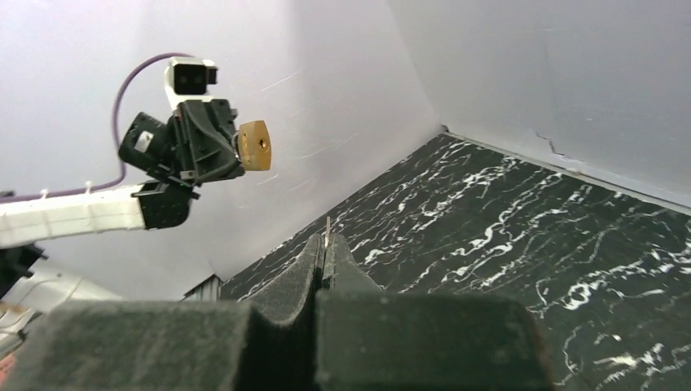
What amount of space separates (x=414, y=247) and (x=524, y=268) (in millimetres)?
197

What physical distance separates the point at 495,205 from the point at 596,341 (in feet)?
0.933

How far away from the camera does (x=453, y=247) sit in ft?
1.970

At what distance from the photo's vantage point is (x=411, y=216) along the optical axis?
72.6cm

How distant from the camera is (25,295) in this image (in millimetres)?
500

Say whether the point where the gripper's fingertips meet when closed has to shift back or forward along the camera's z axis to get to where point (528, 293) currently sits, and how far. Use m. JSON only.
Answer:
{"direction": "forward", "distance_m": 0.318}

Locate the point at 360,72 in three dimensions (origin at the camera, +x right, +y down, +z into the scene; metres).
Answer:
(0.035, -0.310, 0.867)

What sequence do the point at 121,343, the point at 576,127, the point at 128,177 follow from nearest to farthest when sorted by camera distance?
the point at 121,343 < the point at 576,127 < the point at 128,177

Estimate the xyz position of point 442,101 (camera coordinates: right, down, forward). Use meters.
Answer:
(0.244, -0.249, 0.897)

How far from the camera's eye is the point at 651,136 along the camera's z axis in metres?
0.462

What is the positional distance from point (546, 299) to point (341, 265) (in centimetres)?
44.6

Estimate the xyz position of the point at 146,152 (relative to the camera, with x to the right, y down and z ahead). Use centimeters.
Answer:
(-26.0, -6.0, 45.6)

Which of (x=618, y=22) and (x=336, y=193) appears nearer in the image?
(x=618, y=22)

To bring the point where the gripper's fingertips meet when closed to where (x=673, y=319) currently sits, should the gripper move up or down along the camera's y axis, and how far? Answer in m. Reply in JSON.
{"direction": "down", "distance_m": 0.109}

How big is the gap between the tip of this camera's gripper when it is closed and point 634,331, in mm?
408

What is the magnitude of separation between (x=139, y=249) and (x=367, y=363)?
3.180ft

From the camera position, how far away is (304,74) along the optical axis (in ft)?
2.713

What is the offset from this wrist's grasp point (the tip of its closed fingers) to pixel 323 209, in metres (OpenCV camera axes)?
(-0.051, 0.011, 0.788)

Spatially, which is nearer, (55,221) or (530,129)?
(55,221)

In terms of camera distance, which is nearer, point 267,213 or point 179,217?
point 179,217

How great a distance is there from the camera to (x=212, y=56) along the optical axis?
2.470 feet

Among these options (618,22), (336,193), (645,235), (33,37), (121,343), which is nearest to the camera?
(121,343)

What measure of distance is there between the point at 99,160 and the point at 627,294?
3.109 feet

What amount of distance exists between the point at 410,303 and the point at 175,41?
0.844 m

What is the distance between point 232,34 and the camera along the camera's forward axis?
29.51 inches

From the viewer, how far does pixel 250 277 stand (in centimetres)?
85.5

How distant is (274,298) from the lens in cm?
7.9
